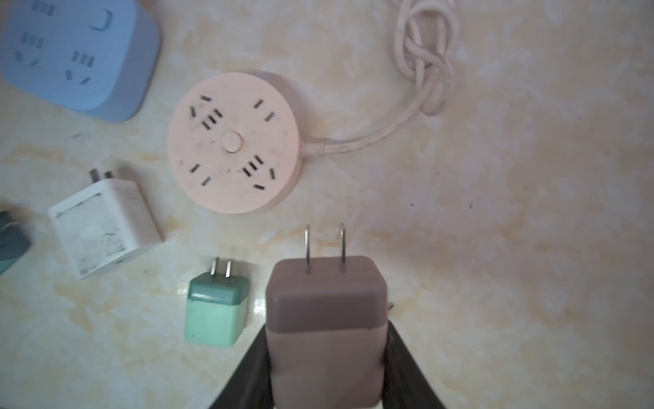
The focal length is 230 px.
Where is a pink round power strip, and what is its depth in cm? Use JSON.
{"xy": [232, 134], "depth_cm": 17.3}
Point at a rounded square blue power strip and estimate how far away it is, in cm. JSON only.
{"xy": [80, 48], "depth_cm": 17.5}
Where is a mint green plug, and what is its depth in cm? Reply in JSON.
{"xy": [216, 301], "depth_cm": 17.4}
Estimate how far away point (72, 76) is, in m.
0.175
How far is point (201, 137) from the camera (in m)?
0.175
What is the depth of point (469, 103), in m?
0.200
